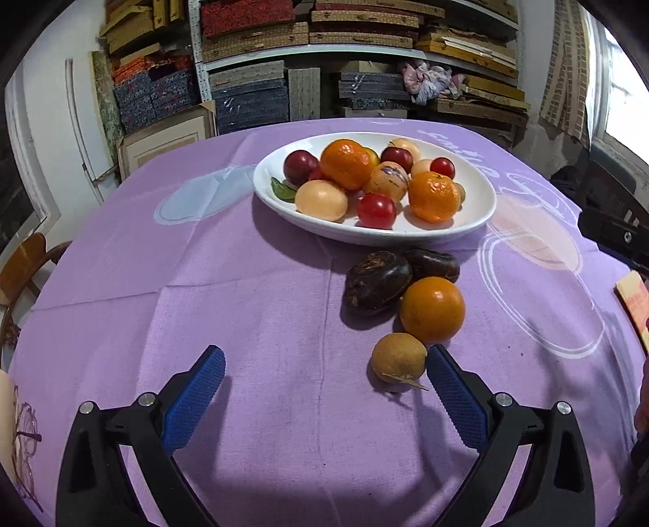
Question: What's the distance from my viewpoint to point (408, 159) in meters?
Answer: approximately 0.242 m

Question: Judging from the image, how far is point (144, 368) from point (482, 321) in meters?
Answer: approximately 0.235 m

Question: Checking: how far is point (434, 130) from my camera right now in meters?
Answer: approximately 0.507 m

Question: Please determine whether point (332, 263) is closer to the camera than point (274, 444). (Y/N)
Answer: N

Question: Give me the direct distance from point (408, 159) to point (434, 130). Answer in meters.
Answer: approximately 0.400 m

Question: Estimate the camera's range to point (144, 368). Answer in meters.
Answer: approximately 0.129 m

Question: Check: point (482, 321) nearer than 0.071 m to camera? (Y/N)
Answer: N

